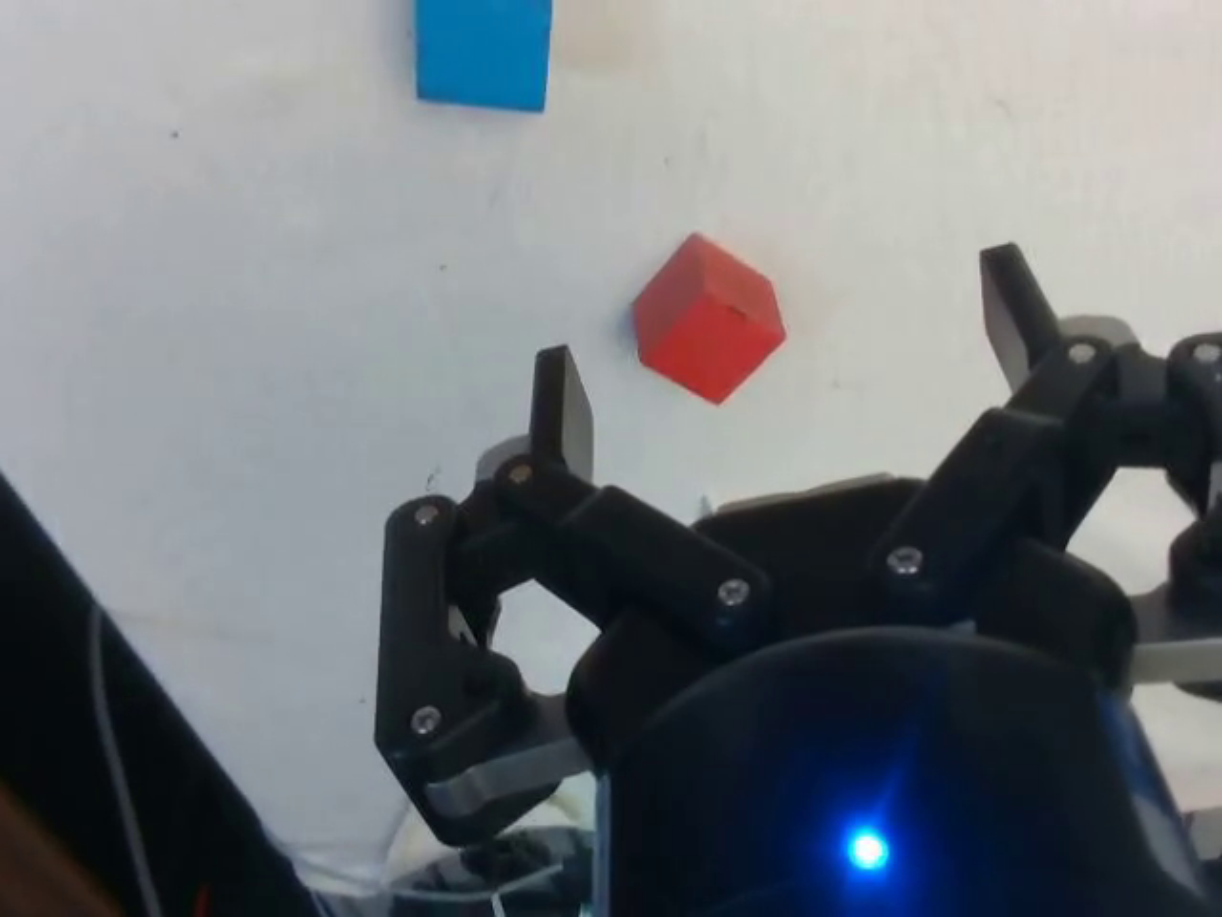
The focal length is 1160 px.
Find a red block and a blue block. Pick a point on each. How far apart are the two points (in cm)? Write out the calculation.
Red block: pixel (711, 344), depth ≈ 53.6 cm
Blue block: pixel (485, 46), depth ≈ 43.5 cm
Gap across the image ≈ 13.5 cm
Depth gap = 53.6 − 43.5 = 10.1 cm
Distance = √(gap across the image² + depth gap²) = √(13.5² + 10.1²) = 16.9 cm
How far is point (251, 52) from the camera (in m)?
0.483
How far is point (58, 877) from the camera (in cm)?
100.5
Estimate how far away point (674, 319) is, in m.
0.530
